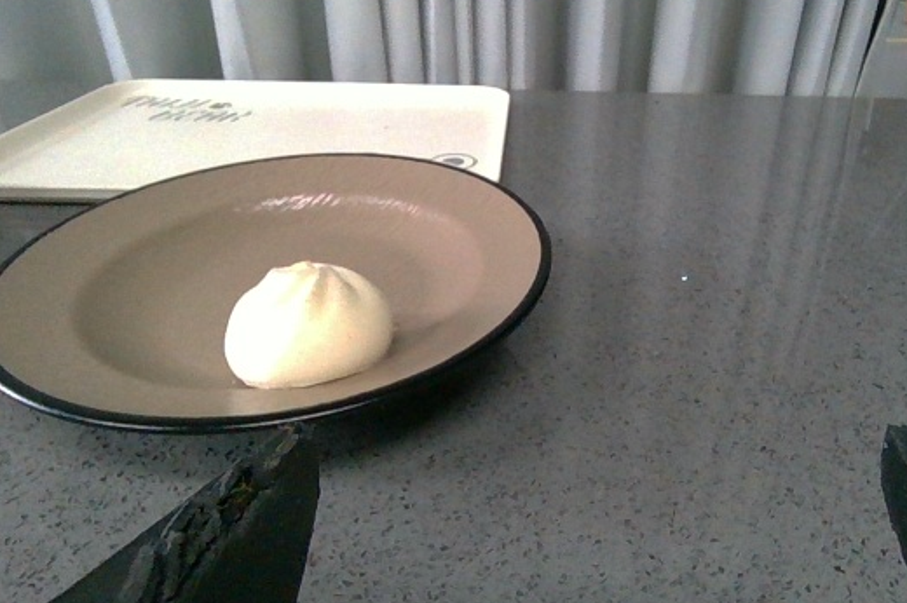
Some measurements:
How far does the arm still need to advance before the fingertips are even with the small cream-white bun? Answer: ~114 mm
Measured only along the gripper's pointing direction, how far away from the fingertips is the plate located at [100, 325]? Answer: ~152 mm
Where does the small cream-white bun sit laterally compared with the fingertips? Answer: left: 79 mm
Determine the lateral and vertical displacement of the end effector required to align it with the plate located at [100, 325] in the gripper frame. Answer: left: 178 mm, then down: 79 mm
